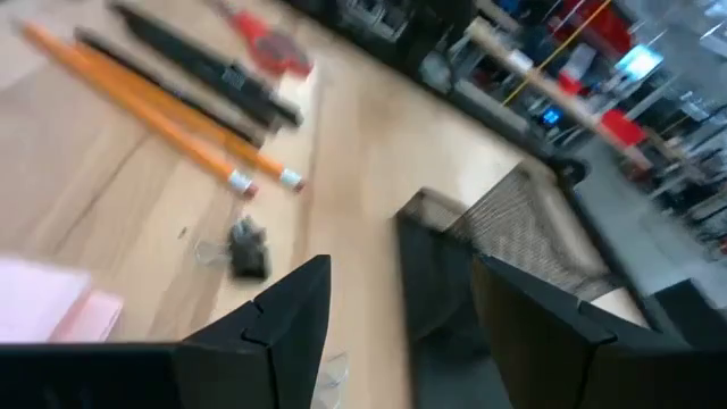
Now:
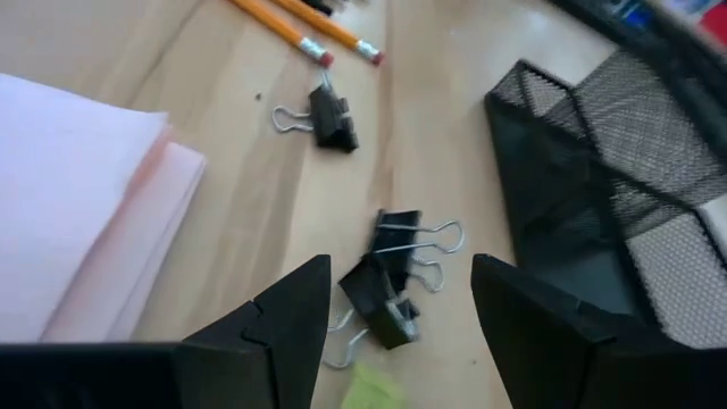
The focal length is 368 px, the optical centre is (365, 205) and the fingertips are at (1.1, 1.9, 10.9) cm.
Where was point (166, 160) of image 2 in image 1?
[83, 314]
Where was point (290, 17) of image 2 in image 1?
[222, 153]
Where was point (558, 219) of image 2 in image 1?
[453, 326]
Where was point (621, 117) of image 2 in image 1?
[504, 229]
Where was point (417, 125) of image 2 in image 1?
[330, 246]
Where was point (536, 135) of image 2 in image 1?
[436, 250]
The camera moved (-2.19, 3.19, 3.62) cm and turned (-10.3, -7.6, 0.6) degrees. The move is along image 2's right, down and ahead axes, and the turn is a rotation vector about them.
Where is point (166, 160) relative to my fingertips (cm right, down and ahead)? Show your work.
In image 1: (83, 314)
Lens distortion: small
Without the rotation = (83, 314) rotated by (10.3, 7.6, -0.6) degrees = (162, 241)
Shift in y = 241 − 160 = 81 px
Pixels from centre = 241 − 205 = 36 px
Depth = (focal length × move down − pixels from centre × move ahead) / shift = (368 × 3.19 − 36 × 3.62) / 81 = (1173.92 − 130.32) / 81 = 1043.6 / 81 = 12.9 cm
Right of the camera = (x − centre x) × depth / focal length = (166 − 365) × 12.9 / 368 = -7.0 cm
Down from the camera = (y − centre y) × depth / focal length = (160 − 205) × 12.9 / 368 = -1.6 cm
Offset = (right, down, depth) − fingertips = (-7.0, -1.6, 12.9) − (1.1, 1.9, 10.9) = (-8.1, -3.5, 2.0) cm
Between the fingers? no
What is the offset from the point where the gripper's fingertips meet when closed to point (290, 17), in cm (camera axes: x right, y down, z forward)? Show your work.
In image 1: (222, 153)
Lens distortion: small
Without the rotation = (222, 153) rotated by (10.3, 7.6, -0.6) degrees = (270, 88)
Shift in y = 88 − 17 = 71 px
Pixels from centre = 88 − 205 = -117 px
Depth = (focal length × move down − pixels from centre × move ahead) / shift = (368 × 3.19 − (-117) × 3.62) / 71 = (1173.92 − (-423.54)) / 71 = 1597.46 / 71 = 22.5 cm
Right of the camera = (x − centre x) × depth / focal length = (290 − 365) × 22.5 / 368 = -4.6 cm
Down from the camera = (y − centre y) × depth / focal length = (17 − 205) × 22.5 / 368 = -11.5 cm
Offset = (right, down, depth) − fingertips = (-4.6, -11.5, 22.5) − (1.1, 1.9, 10.9) = (-5.7, -13.4, 11.6) cm
Between the fingers? no
